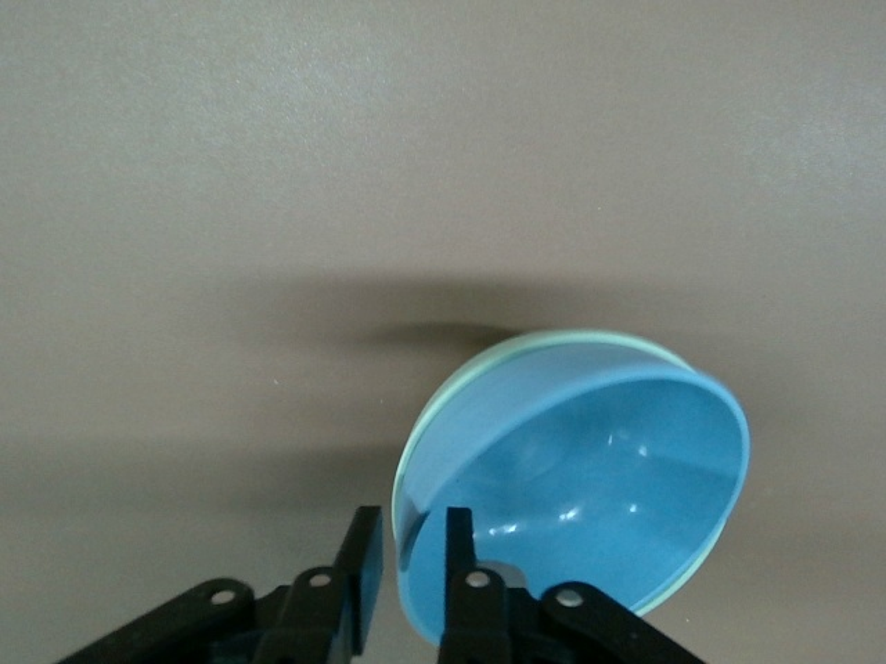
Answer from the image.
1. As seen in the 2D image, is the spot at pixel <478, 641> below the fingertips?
yes
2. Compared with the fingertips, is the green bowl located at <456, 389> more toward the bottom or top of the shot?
top
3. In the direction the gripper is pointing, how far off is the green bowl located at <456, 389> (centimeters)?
3.3 cm
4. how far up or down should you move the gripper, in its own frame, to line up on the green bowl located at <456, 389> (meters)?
0.041 m up
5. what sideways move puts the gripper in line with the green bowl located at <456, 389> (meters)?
0.013 m to the right
